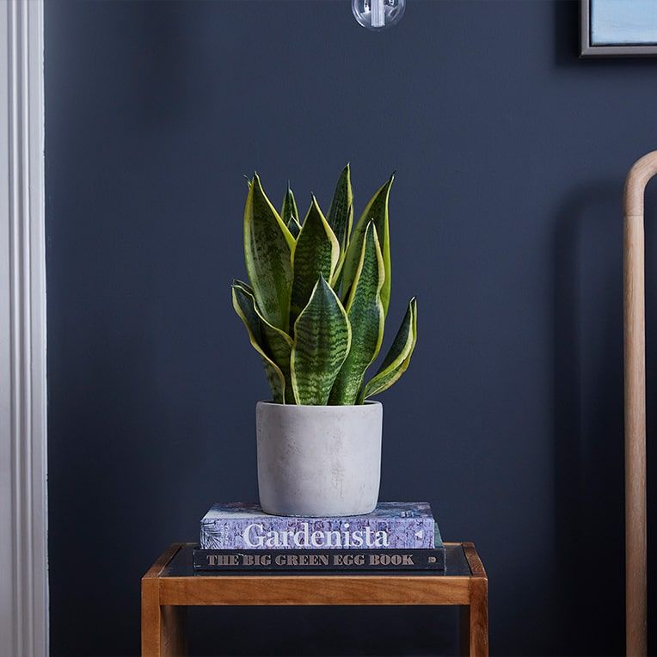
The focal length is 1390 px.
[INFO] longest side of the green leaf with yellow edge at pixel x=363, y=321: 0.21 m
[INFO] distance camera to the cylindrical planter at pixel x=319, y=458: 1.59 m
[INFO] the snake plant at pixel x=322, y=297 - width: 0.21 m
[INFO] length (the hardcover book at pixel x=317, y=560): 0.28 m
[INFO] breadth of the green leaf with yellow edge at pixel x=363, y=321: 0.04 m
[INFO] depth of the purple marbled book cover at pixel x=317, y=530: 1.57 m
